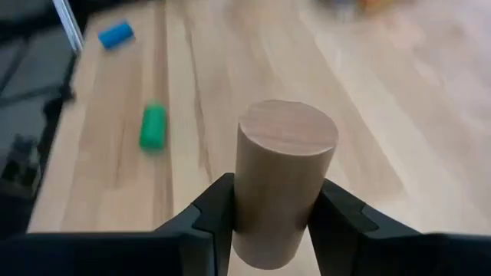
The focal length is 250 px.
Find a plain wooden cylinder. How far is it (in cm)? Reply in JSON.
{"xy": [280, 180], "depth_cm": 7.1}
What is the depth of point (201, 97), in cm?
36.5
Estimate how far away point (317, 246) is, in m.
0.09
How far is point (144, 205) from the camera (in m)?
0.29
